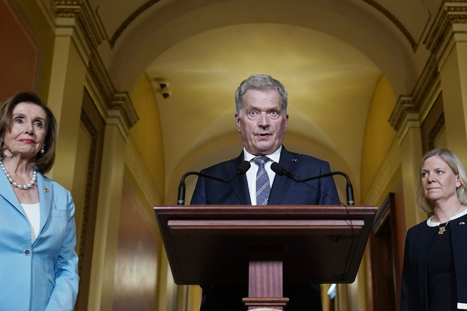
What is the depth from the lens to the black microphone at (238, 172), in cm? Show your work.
Opposite edges: (177, 197), (248, 161)
Actual size across the line of sight: about 21.8 cm
Apparent size = sqrt((248 - 177)^2 + (197 - 161)^2) = 80 px
Focal length: about 560 px
Depth = focal length * actual size / apparent size = 560 * 21.8 / 80 = 152.6 cm
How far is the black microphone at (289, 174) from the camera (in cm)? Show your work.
Opposite edges: (270, 165), (354, 201)
Actual size across the line of sight: about 24.2 cm
Apparent size = sqrt((354 - 270)^2 + (201 - 165)^2) = 91 px
Depth = focal length * actual size / apparent size = 560 * 24.2 / 91 = 148.9 cm
